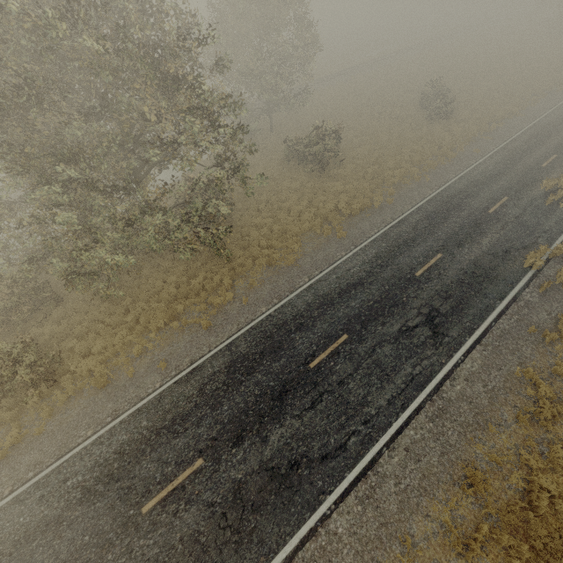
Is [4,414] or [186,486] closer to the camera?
[186,486]

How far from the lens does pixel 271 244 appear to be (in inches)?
717

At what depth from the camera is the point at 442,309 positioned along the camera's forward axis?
1290 cm

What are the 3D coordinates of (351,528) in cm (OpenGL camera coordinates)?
(209, -736, -840)

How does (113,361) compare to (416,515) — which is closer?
(416,515)

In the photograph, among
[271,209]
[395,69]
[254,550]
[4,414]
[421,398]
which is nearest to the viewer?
[254,550]

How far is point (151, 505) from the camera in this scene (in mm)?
9195

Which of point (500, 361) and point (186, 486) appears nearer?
point (186, 486)

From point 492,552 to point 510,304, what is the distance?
9373 mm

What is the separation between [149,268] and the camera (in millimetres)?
18031

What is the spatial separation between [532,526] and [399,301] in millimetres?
8244

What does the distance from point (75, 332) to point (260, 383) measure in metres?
10.7

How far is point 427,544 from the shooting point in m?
7.95

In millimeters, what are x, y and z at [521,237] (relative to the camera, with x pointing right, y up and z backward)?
(13113, 2430, -15398)

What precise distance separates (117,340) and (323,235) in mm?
13095

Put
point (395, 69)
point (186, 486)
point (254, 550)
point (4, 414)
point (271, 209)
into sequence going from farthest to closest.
point (395, 69), point (271, 209), point (4, 414), point (186, 486), point (254, 550)

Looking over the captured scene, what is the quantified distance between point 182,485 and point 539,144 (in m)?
31.8

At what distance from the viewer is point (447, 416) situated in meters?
10.1
